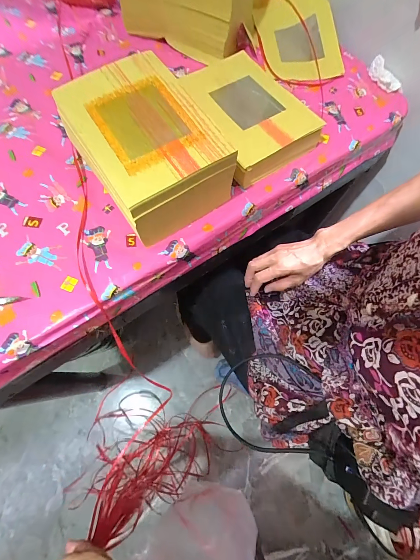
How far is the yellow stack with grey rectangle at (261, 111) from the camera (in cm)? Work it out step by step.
Opposite edges: (227, 58), (286, 164)
Actual size: about 22.1 cm
Size in pixels = sqrt((286 - 227)^2 + (164 - 58)^2) = 121 px
Focal length: about 280 px
Distance from the camera = focal length * actual size / size in pixels = 280 * 22.1 / 121 = 51.1 cm
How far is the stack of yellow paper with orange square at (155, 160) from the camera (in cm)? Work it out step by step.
Opposite edges: (97, 68), (203, 216)
Actual size: about 27.9 cm
Size in pixels = sqrt((203 - 97)^2 + (216 - 68)^2) = 182 px
Distance from the camera = focal length * actual size / size in pixels = 280 * 27.9 / 182 = 42.9 cm
